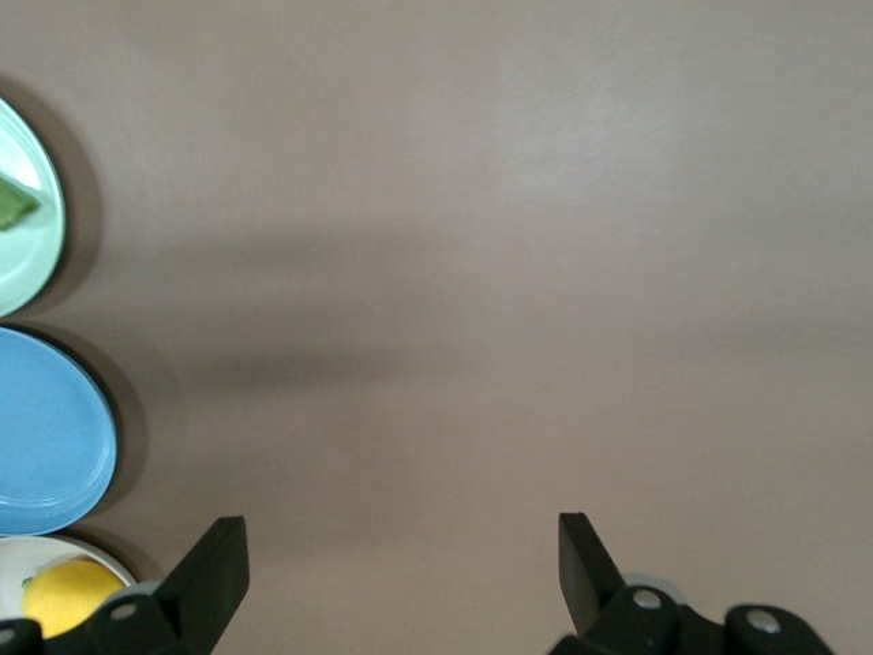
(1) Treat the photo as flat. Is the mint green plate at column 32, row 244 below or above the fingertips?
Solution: above
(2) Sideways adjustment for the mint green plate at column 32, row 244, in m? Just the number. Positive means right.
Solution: -0.325
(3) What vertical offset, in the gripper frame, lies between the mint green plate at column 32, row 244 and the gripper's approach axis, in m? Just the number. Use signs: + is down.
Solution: -0.098
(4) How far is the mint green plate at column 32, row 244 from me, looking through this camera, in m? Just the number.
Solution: 0.434
